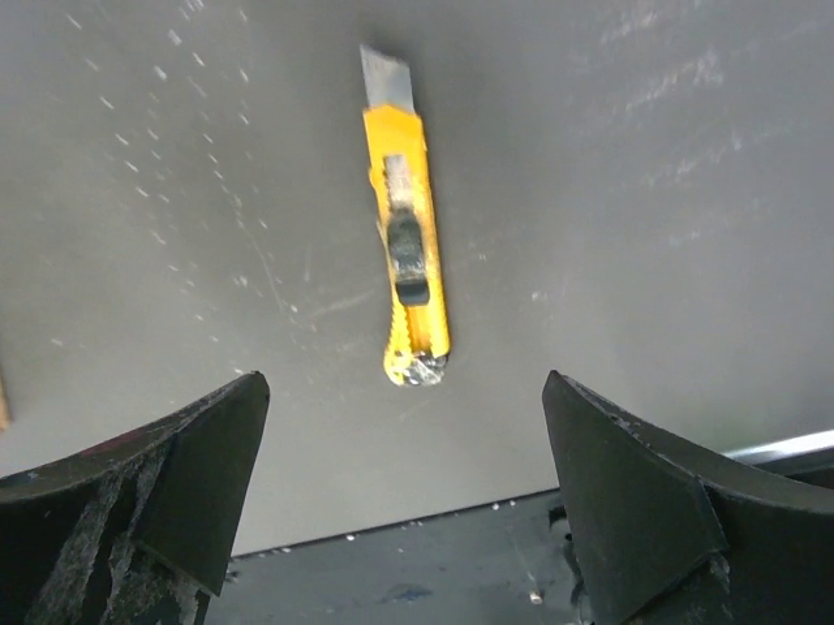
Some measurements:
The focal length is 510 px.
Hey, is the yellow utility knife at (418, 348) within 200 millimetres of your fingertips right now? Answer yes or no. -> Yes.
